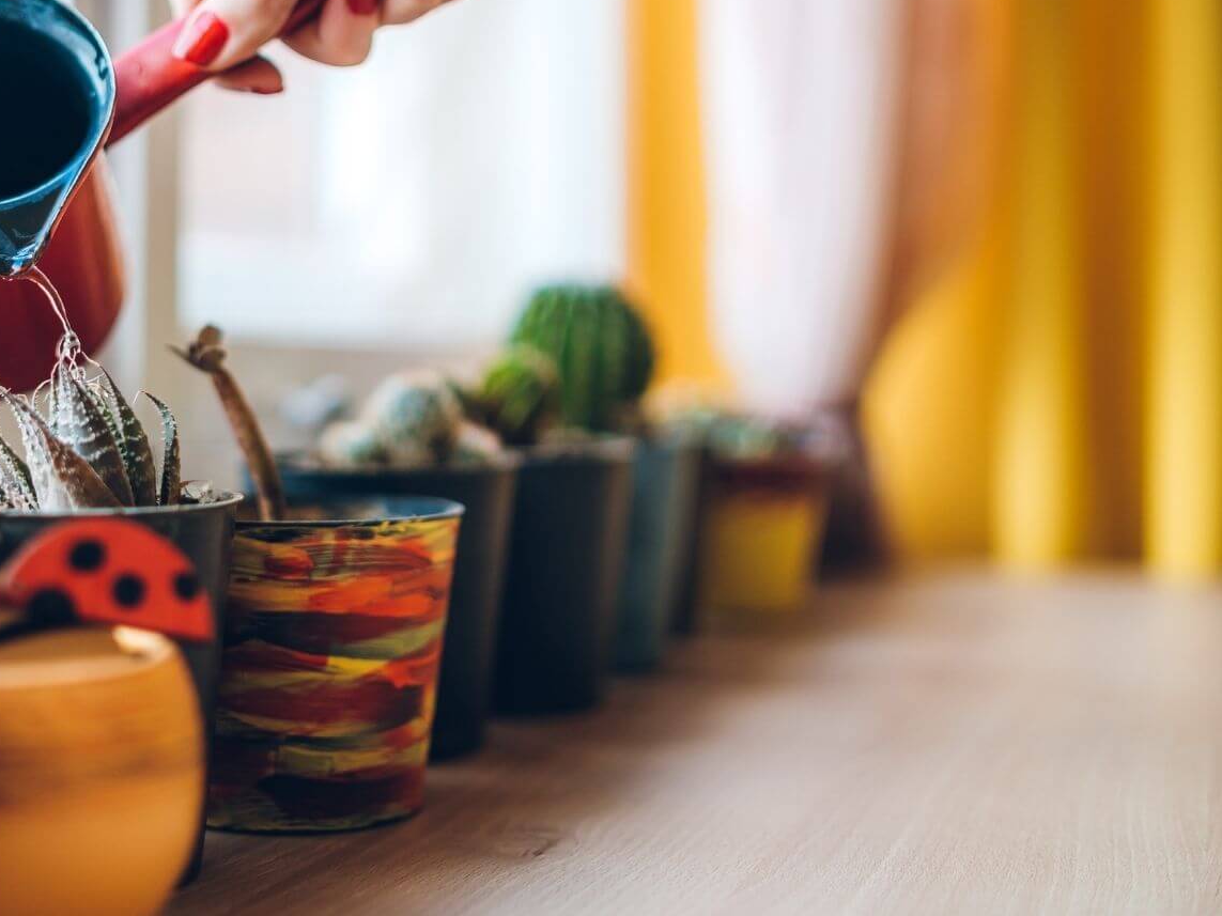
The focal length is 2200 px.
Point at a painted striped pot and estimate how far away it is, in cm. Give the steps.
Position in the image: (331, 666)
Endpoints: (287, 831), (376, 497)
Size in pixels = √((376 - 287)² + (831 - 497)²) = 346 px
Real size ≈ 10.0 cm
Depth = focal length × real size / size in pixels = 2200 × 10.0 / 346 = 63.6 cm
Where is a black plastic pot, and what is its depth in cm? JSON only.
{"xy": [26, 526], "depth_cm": 54.1}
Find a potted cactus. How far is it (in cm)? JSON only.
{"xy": [71, 483], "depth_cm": 57.8}
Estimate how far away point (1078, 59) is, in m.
1.54
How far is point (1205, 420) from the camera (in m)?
1.49
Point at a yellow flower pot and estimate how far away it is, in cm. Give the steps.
Position in the image: (762, 534)
Endpoints: (742, 612), (783, 456)
Size in pixels = √((783 - 742)² + (612 - 456)²) = 161 px
Real size ≈ 8.4 cm
Depth = focal length × real size / size in pixels = 2200 × 8.4 / 161 = 114.8 cm
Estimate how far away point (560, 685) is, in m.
0.82
